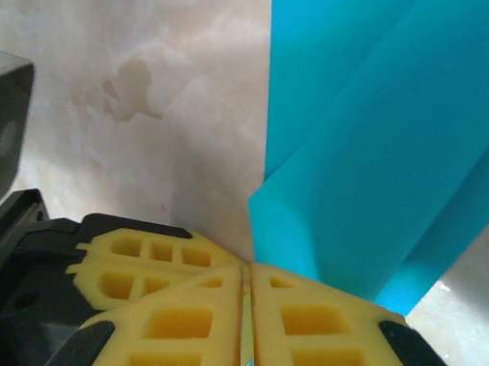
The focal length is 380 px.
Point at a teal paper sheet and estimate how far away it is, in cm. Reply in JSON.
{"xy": [420, 109], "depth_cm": 8.2}
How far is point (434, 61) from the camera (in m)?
0.08
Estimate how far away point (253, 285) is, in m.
0.08
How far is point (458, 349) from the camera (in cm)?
9.4
